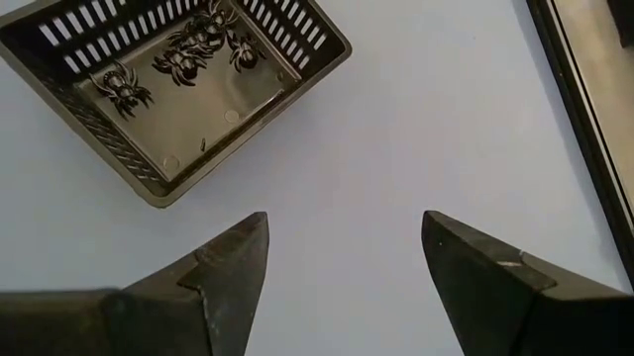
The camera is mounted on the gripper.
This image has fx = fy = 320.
1. If the gripper must move away from the dark spider located at column 120, row 88, should it shift left or right in this view?
right
2. Does a leftward nudge carry the black slotted basket located at column 66, row 38 toward the centre or away from the centre of the image?
away from the centre
3. Would it be wrong to say the gripper is to the left of the dark spider located at column 120, row 88 in the wrist camera image?
yes
